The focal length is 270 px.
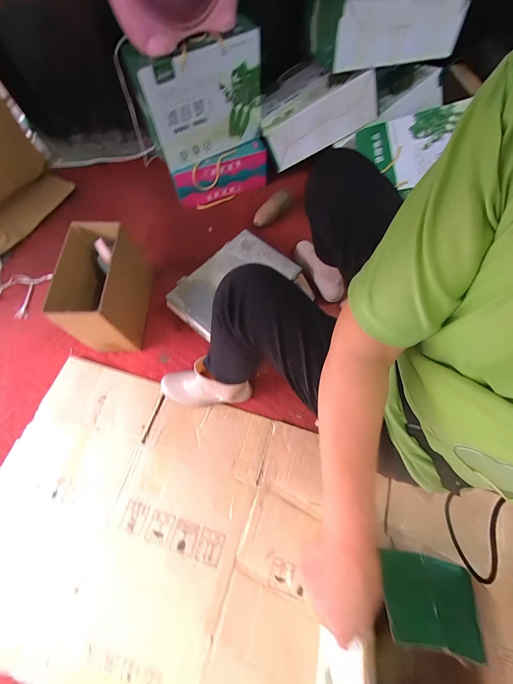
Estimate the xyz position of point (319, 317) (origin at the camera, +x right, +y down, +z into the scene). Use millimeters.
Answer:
(106, -41, 456)

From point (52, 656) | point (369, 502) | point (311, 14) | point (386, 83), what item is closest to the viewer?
point (369, 502)

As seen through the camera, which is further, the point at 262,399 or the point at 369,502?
the point at 262,399

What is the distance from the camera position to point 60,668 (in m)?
0.545

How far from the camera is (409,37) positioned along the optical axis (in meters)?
0.753

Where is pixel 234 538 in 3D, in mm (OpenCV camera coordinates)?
(-50, 456, 633)

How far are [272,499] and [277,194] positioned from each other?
0.935 meters

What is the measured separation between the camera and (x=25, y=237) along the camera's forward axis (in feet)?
3.337

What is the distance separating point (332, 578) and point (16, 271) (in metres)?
1.265

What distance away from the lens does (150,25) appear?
25.75 inches

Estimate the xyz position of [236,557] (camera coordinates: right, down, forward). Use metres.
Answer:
(-0.045, 0.486, 0.616)

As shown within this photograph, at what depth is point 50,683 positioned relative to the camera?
0.540 metres

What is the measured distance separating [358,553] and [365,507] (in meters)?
0.043

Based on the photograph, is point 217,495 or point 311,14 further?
point 311,14

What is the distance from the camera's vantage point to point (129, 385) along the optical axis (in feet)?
2.484

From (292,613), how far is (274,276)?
0.692 meters

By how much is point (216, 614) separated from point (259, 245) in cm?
90.9

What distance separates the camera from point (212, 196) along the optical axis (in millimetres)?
1026

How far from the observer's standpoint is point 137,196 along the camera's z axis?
108.9 cm

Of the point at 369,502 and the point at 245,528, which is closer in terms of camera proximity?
the point at 369,502

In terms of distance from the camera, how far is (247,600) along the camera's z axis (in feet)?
1.911

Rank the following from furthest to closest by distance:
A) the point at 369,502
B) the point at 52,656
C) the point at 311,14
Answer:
the point at 311,14 → the point at 52,656 → the point at 369,502

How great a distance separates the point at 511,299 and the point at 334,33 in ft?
3.096
